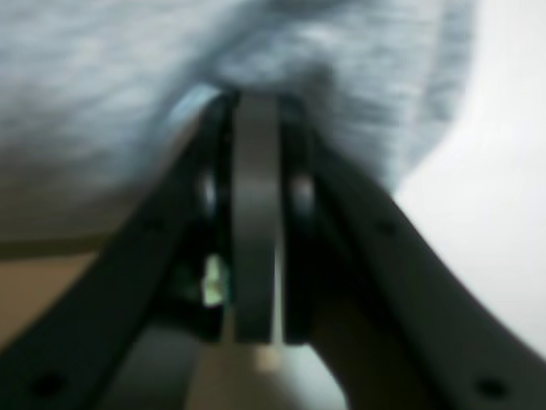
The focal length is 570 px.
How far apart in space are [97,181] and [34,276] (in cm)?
3.8

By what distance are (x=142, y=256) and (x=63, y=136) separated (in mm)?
49

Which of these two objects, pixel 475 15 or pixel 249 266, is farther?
pixel 475 15

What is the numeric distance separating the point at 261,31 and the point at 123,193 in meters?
0.044

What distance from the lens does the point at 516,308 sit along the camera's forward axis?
0.458 feet

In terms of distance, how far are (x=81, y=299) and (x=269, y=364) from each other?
80 mm

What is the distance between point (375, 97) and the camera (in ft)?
0.385

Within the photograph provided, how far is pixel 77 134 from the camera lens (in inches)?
4.51

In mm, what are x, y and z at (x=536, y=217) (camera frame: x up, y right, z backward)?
(-3, 63, -138)

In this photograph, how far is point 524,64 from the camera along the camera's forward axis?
0.135 m

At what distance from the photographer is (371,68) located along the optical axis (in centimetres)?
11.6

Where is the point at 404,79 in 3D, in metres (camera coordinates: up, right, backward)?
(0.026, 0.027, -0.117)

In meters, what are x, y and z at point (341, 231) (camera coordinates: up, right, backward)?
(-0.004, 0.010, -0.084)

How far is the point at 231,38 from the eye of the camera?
0.375ft

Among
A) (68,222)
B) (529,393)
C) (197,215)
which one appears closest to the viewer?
(529,393)

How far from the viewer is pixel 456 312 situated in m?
0.068

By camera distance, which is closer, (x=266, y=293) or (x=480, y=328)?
(x=480, y=328)

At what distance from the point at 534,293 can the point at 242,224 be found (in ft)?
0.280

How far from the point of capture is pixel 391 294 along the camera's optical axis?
0.070m

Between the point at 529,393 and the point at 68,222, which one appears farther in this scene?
the point at 68,222

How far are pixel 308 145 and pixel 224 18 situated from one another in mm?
34

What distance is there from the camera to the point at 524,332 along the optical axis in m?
0.140

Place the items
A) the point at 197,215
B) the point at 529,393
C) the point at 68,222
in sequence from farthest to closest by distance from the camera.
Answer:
the point at 68,222, the point at 197,215, the point at 529,393
